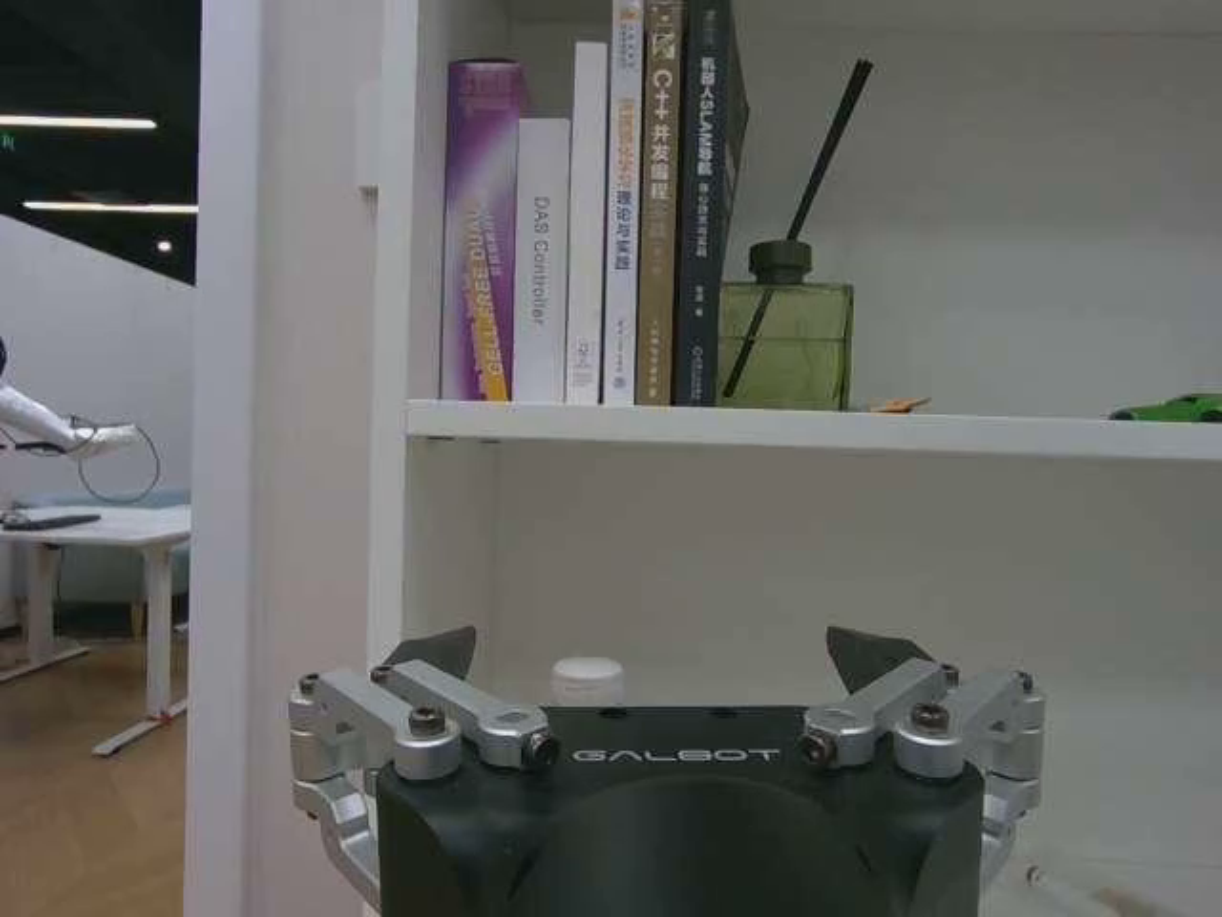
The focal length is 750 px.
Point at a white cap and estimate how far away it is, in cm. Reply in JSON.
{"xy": [583, 682], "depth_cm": 39.9}
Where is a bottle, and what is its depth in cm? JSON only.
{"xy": [787, 325], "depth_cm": 48.1}
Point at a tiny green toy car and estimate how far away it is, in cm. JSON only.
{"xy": [1194, 409], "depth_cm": 45.2}
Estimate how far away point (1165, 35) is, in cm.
58.8
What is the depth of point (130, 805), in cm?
211.3
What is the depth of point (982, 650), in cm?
60.5
